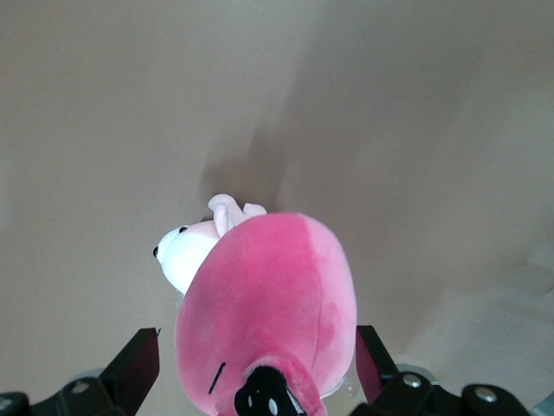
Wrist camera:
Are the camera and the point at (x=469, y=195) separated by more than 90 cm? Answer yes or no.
no
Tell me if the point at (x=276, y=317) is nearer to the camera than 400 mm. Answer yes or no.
yes
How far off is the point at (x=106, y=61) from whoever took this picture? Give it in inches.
18.3 in
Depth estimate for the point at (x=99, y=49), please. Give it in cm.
45.8 cm
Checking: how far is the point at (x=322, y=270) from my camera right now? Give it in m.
0.191 m
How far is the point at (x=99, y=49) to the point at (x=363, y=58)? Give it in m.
0.366 m
